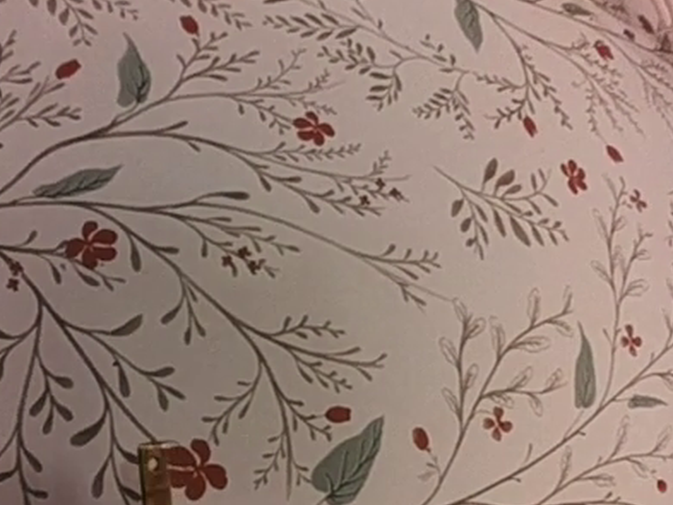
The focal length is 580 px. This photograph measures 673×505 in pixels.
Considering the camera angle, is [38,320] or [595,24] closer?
[38,320]

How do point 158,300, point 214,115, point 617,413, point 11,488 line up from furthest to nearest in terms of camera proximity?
point 617,413 → point 214,115 → point 158,300 → point 11,488

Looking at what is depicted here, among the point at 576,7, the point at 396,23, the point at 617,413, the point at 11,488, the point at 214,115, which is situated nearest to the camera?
the point at 11,488

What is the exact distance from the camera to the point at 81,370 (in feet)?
0.520

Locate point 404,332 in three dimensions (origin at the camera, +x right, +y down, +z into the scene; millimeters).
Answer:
(24, 28, 200)

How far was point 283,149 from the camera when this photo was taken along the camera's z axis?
8.14 inches

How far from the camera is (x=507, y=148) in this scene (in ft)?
0.812

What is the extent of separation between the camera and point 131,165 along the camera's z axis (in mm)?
185

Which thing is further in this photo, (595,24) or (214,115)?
(595,24)

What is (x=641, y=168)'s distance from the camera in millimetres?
283

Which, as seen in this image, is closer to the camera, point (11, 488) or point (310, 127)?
point (11, 488)

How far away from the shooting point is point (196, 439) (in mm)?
164

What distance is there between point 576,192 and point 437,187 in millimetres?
77

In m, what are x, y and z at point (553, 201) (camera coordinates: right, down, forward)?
(0.097, -0.024, 0.248)

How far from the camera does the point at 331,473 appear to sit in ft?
0.575

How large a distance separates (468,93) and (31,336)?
20.0 cm

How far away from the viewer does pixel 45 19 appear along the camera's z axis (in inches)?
7.50

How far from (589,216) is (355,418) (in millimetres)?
150

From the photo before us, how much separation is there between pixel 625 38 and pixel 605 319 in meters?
0.195

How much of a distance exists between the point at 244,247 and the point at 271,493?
0.261 feet

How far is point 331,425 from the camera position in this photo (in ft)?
0.592

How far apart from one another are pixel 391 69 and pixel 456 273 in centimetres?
9.0

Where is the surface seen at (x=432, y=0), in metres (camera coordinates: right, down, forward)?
(0.047, -0.122, 0.263)
